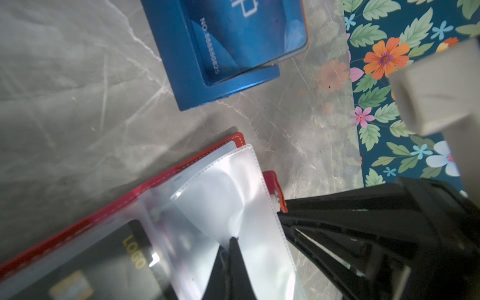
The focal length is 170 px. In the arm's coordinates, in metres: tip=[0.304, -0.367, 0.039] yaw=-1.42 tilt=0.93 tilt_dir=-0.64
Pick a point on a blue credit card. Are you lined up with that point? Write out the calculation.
Blue credit card: pixel (249, 33)
Spot straight below the gripper: (209, 234)
Gap right in the picture ≈ -0.011 m, ignoring height (the point only appears right of the landing spot because of the viewpoint)
Gap up in the picture ≈ 0.103 m
Picture right, in the arm's axes = (cos(yaw), sin(yaw)) = (cos(-1.42), sin(-1.42)) = (0.150, -0.989)
Picture up, in the arm's axes = (-sin(yaw), cos(yaw)) = (0.989, 0.150)
Move = gap right × picture right + gap up × picture up = -0.011 × (0.150, -0.989) + 0.103 × (0.989, 0.150) = (0.100, 0.026) m
New position = tip + move = (0.304, -0.367) + (0.100, 0.026) = (0.404, -0.341) m
Length of the move = √(0.100² + 0.026²) = 0.103 m
Lined up (within 0.02 m)? 0.103 ≥ 0.02, so no
